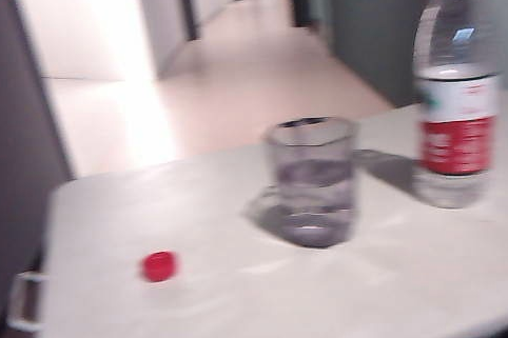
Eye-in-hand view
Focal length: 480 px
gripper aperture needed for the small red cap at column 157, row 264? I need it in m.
0.029 m
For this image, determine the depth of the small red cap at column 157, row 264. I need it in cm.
43.2 cm
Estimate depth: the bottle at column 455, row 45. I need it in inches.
16.7 in
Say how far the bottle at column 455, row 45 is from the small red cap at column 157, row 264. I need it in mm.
329 mm
